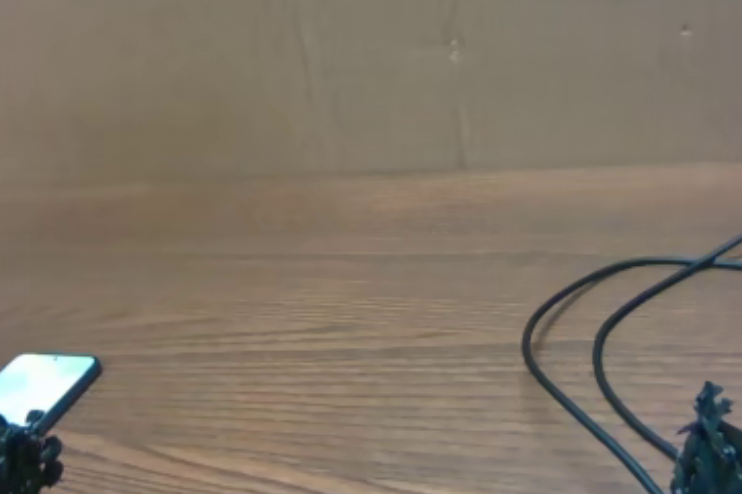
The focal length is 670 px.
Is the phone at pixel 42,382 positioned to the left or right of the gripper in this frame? left
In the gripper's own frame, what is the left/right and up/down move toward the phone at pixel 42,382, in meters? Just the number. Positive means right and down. [-0.216, 0.220]
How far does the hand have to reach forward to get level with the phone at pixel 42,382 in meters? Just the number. 0.280
